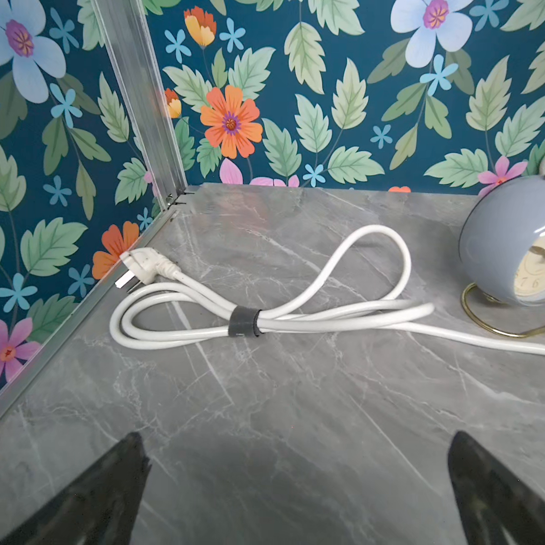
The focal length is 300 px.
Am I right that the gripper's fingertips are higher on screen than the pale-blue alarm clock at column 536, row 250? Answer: No.
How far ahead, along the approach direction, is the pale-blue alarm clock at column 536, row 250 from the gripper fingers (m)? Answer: That'd be 0.126 metres.
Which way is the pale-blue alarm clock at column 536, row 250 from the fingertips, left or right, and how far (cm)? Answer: About 15.7 centimetres to the right, I think.
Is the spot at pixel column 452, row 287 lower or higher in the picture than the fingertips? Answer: The spot at pixel column 452, row 287 is higher in the picture.
